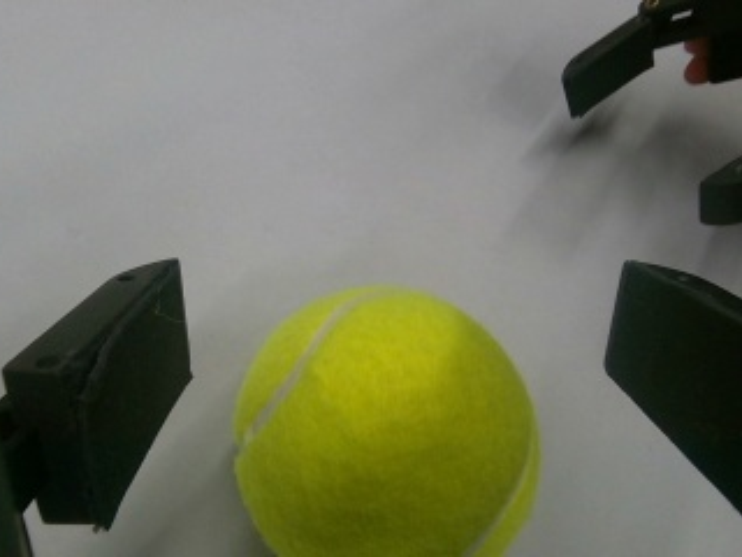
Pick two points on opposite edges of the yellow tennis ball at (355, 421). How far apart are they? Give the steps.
Real span: about 5.9 cm
Edge pixels: (235, 421), (534, 421)
Span in pixels = 534 - 235 = 299 px
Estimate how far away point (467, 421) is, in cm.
8.6
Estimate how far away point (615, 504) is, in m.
0.15
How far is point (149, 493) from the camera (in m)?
0.12
